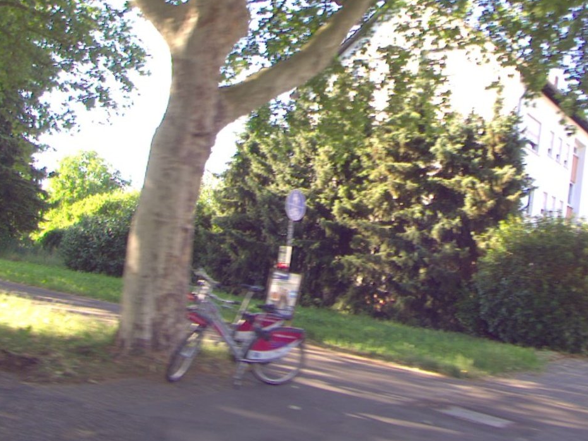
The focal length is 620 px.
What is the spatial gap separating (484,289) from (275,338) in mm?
12723

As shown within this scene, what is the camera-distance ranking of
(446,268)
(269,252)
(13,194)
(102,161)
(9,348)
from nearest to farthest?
1. (9,348)
2. (446,268)
3. (269,252)
4. (13,194)
5. (102,161)

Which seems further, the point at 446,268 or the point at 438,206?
the point at 438,206

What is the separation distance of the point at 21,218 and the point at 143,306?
113ft

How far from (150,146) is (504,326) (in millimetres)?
13491

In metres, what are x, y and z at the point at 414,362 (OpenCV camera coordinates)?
(2.09, 2.37, 10.57)

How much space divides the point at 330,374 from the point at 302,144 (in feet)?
58.2

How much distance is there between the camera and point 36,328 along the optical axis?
8.90 m

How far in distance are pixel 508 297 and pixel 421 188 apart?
5.33m

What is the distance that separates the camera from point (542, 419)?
757 centimetres

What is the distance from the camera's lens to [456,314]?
65.9 feet

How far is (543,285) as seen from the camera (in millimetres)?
16839

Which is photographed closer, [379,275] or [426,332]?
[426,332]

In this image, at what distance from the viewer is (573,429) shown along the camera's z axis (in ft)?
23.8

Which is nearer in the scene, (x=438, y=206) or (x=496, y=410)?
(x=496, y=410)

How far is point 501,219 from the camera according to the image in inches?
817

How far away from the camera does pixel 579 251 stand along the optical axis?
56.0 feet

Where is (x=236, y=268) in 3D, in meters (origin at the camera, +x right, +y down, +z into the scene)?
(-2.36, 1.92, 25.89)

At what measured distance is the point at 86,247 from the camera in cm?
3067

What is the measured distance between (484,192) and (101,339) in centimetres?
1532

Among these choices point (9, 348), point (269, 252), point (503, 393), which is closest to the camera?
point (9, 348)

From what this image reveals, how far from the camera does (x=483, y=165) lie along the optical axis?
69.5 ft

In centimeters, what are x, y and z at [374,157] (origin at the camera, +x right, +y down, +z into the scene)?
(297, -222, 2306)
